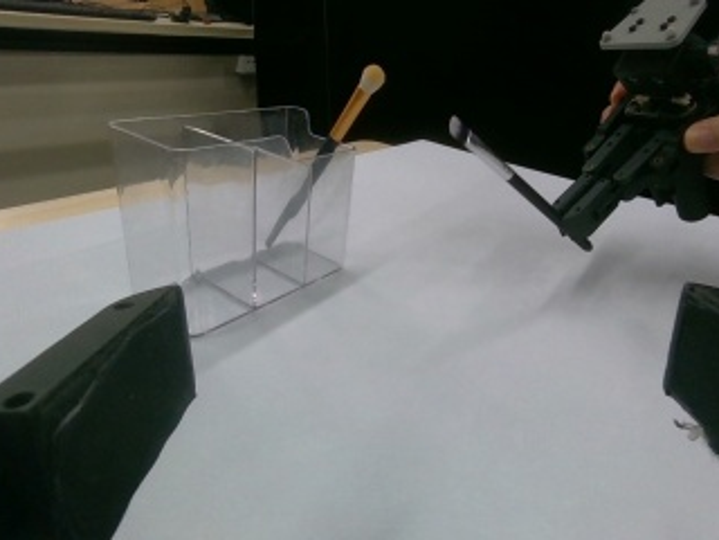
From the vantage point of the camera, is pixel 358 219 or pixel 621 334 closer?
pixel 621 334

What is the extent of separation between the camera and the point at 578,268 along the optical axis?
38.4 cm

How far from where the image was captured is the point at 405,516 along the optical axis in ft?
0.587

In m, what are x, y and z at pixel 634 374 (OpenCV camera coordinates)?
(0.156, 0.059, 0.268)

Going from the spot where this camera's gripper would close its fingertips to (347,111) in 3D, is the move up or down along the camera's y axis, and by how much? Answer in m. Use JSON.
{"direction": "up", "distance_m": 0.096}

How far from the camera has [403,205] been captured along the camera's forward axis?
47.3 centimetres

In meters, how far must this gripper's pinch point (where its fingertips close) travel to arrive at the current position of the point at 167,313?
0.055

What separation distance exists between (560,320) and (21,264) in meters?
0.345

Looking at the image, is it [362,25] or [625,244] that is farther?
[362,25]

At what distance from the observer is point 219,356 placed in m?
0.250

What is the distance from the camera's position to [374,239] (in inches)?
15.57

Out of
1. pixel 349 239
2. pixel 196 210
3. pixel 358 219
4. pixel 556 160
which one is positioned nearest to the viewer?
pixel 196 210

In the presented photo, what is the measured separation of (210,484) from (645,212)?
52.2 cm

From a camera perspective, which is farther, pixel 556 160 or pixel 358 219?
pixel 556 160

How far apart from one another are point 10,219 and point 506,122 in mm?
1137

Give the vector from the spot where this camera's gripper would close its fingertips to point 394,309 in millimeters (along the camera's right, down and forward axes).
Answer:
(8, 17, 193)

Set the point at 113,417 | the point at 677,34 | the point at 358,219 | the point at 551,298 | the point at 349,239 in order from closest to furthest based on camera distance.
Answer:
the point at 113,417, the point at 677,34, the point at 551,298, the point at 349,239, the point at 358,219

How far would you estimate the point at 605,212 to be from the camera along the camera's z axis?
0.308 meters

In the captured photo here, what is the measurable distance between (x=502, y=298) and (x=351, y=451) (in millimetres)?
172

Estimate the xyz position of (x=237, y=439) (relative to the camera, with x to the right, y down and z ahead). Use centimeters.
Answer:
(-5.1, 7.0, 20.4)

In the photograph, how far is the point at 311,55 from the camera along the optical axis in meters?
1.468

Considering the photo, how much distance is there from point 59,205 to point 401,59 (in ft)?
3.929

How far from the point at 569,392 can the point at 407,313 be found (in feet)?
0.336

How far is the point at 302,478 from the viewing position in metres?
0.190

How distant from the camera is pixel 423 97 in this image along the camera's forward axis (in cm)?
141.6

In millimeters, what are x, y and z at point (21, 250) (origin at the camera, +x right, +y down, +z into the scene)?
(-222, -13, 328)

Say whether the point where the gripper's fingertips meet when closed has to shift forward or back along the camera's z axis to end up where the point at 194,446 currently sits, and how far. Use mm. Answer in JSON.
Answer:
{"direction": "forward", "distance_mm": 86}
